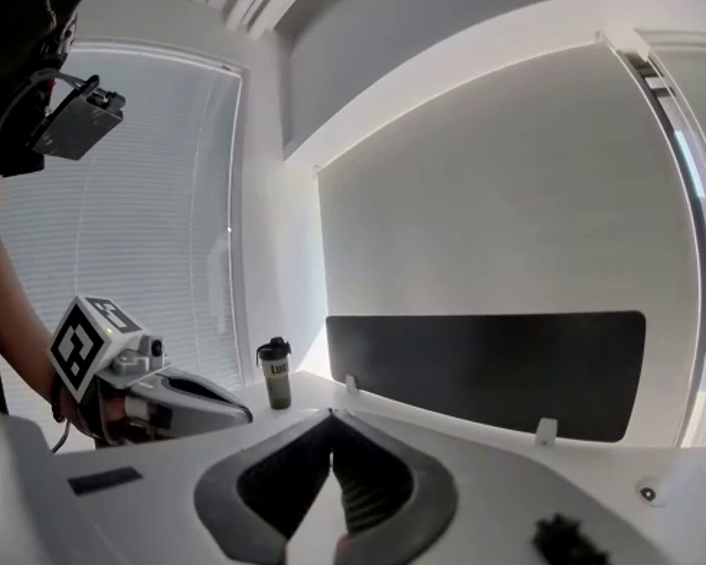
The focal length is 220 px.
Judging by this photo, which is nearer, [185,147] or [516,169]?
[516,169]

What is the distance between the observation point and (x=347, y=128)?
81.5 centimetres

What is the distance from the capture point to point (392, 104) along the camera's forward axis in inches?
27.31

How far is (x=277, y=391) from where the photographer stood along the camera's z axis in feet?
1.77

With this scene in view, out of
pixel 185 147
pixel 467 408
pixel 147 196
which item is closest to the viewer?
pixel 467 408

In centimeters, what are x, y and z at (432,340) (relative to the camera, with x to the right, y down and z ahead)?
(18.0, 12.8, 46.2)

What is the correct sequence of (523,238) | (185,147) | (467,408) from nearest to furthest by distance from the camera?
(467,408) → (523,238) → (185,147)

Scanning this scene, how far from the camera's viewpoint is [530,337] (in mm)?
323

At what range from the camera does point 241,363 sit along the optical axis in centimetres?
72.2

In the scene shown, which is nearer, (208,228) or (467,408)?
(467,408)

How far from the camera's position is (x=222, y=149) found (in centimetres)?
78.5

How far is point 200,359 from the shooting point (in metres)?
0.64

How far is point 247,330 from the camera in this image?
0.76 metres

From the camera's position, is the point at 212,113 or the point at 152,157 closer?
the point at 152,157

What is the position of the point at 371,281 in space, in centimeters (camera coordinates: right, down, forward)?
(6.8, -0.3, 81.6)

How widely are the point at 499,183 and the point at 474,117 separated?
240 mm

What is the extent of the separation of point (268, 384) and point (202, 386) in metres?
0.40

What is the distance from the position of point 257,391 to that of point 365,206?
0.80 meters

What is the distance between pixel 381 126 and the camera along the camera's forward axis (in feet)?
2.59

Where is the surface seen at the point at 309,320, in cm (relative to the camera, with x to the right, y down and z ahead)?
(-19.5, 17.0, 94.2)

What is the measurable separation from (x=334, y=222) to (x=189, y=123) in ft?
2.65

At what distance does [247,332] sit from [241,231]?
0.40m

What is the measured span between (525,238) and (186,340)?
1.07 meters
